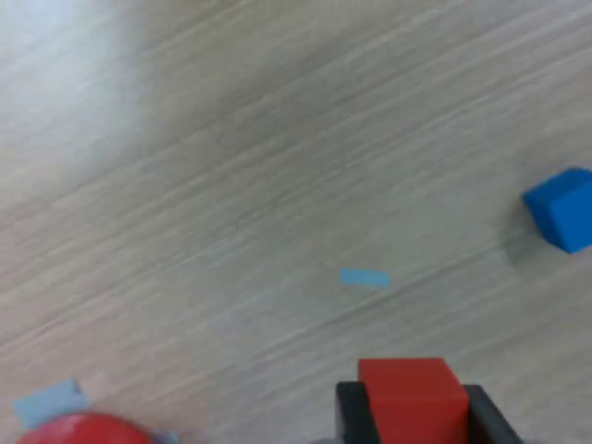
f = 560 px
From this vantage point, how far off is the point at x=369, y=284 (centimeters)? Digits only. 26.2
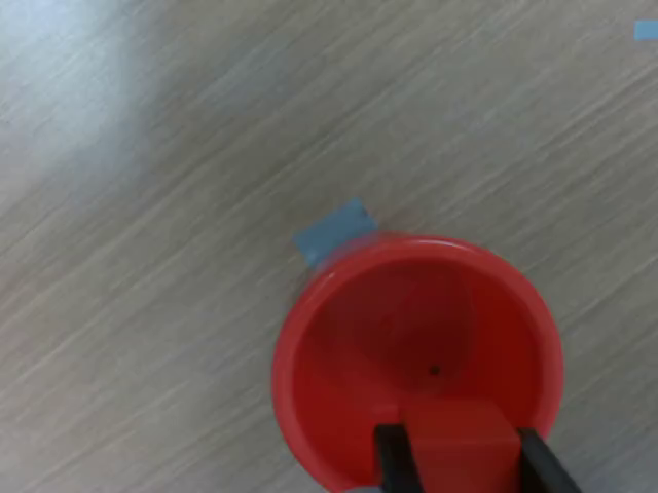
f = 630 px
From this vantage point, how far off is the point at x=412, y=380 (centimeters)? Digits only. 27.8
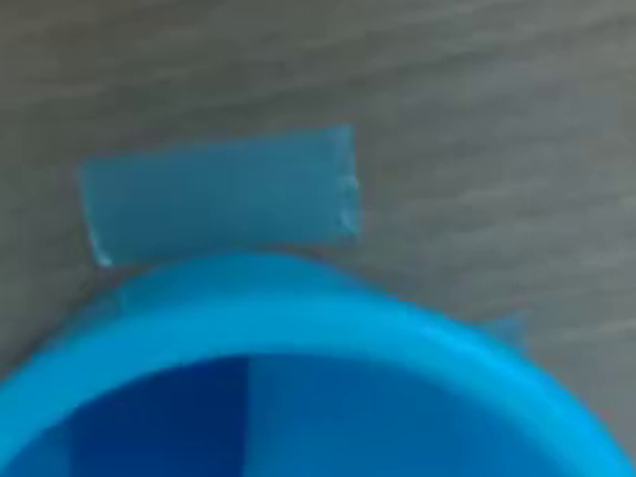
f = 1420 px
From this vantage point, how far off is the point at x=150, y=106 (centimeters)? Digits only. 22.7
